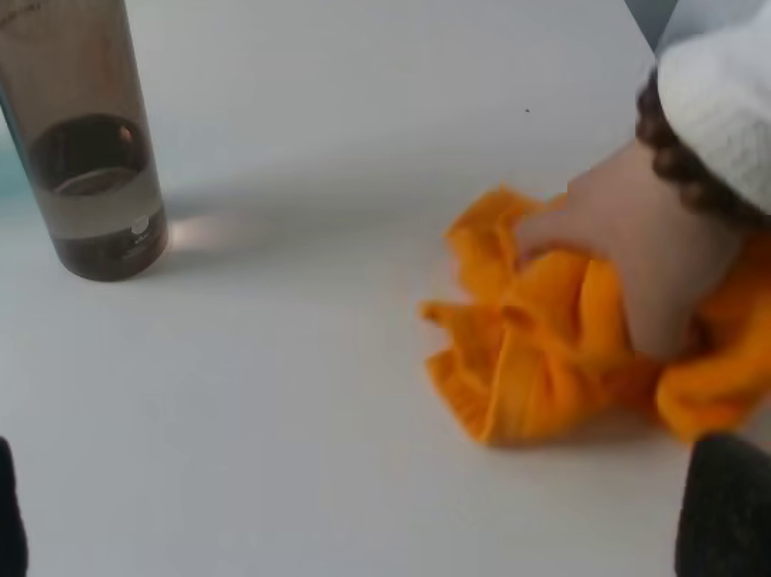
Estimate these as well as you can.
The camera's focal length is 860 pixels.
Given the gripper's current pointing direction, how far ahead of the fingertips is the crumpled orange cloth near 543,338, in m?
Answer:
0.232 m
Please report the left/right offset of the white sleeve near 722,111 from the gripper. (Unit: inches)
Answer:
right: 5.3 in
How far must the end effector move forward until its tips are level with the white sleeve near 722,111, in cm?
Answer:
17.7 cm
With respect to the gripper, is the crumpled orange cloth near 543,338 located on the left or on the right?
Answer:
right
